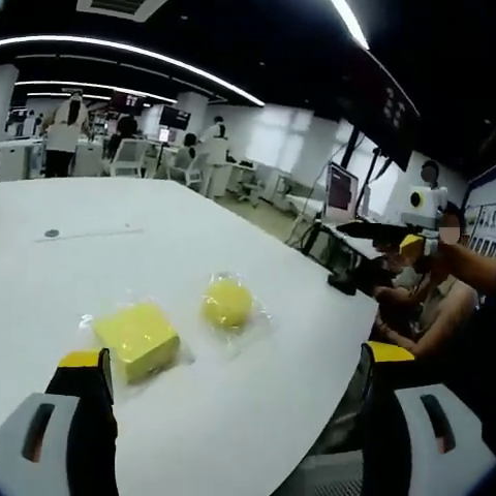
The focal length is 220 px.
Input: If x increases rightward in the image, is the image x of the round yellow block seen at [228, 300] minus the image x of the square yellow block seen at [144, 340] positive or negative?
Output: Positive.
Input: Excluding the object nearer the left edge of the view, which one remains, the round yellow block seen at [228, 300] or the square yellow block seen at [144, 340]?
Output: The round yellow block.
